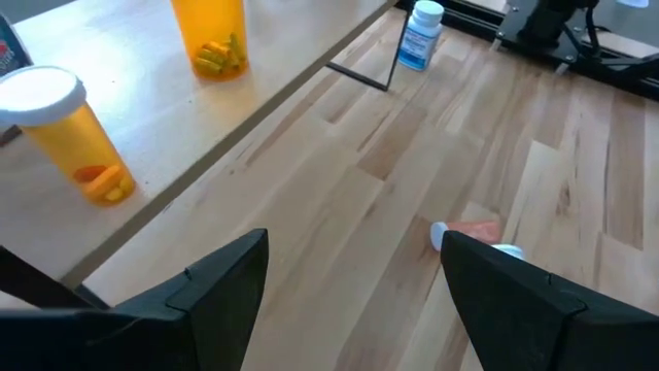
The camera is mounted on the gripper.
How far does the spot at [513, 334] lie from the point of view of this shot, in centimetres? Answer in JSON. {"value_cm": 7.3}
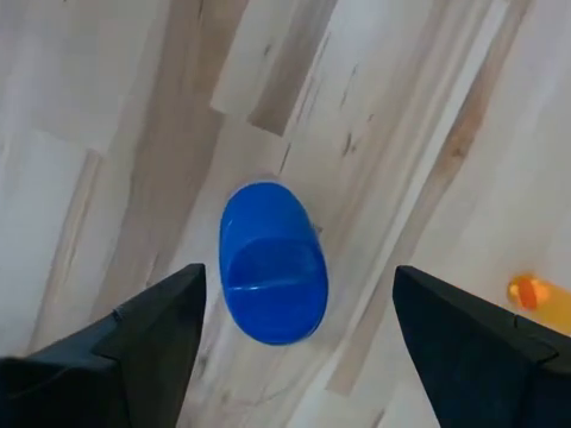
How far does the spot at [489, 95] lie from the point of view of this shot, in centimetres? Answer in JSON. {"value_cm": 21.9}
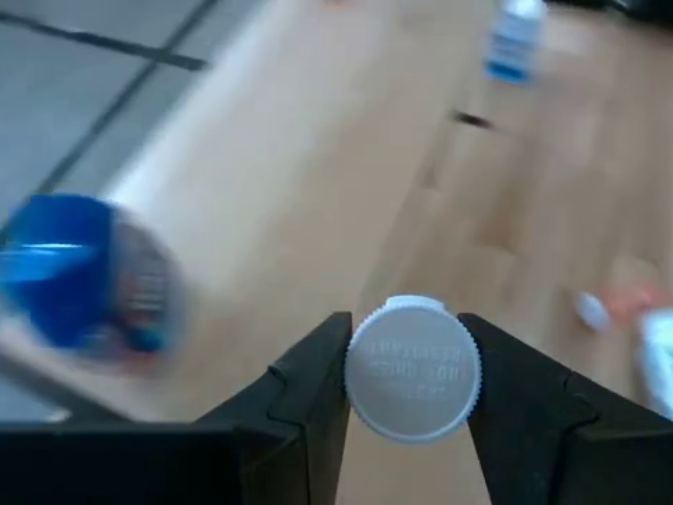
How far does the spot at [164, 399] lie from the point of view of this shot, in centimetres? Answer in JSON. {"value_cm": 23.9}
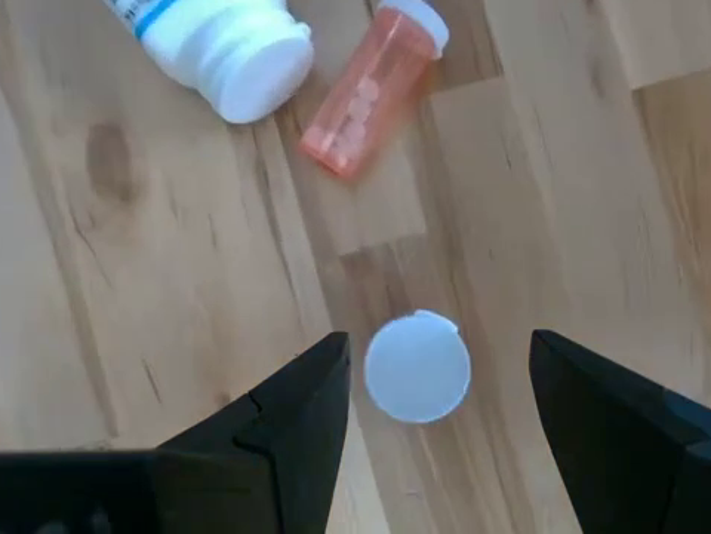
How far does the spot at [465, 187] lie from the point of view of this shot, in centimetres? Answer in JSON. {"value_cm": 17.8}
